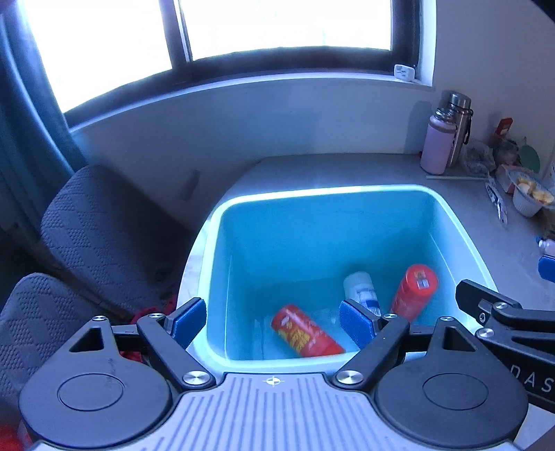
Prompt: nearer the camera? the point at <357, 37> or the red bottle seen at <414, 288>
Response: the red bottle seen at <414, 288>

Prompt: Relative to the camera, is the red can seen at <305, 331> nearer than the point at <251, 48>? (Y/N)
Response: Y

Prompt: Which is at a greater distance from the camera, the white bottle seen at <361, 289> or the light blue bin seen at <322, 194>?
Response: the white bottle

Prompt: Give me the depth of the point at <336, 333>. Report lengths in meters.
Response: about 0.387 meters

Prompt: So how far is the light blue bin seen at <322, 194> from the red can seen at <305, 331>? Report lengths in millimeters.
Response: about 188 millimeters

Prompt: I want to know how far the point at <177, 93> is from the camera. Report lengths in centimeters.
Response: about 63.3 centimeters

